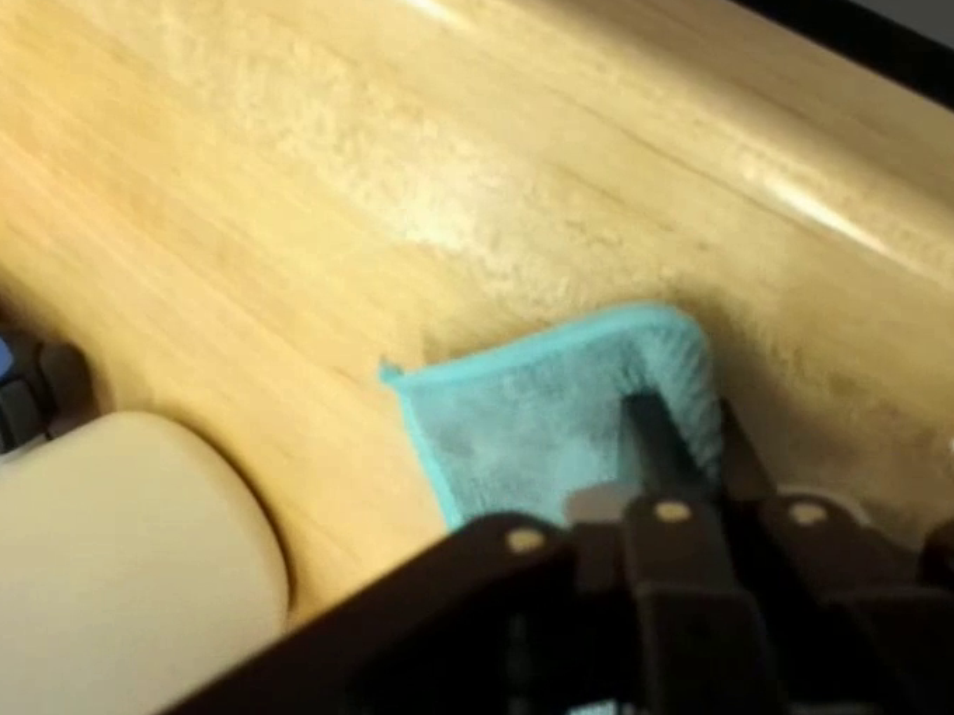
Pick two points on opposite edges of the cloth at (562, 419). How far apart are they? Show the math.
Actual size ≈ 2.8 cm
Opposite edges: (539, 334), (581, 488)
Size in the image = √((581 − 539)² + (488 − 334)²) = 160 px
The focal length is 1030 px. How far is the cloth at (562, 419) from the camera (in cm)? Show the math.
Distance from the camera = focal length × actual size / size in the image = 1030 × 2.8 / 160 = 18.0 cm
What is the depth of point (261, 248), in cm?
23.0
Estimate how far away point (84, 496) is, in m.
0.26
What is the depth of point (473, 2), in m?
0.16
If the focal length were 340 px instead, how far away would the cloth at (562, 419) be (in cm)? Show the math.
Distance from the camera = focal length × actual size / size in the image = 340 × 2.8 / 160 = 5.9 cm
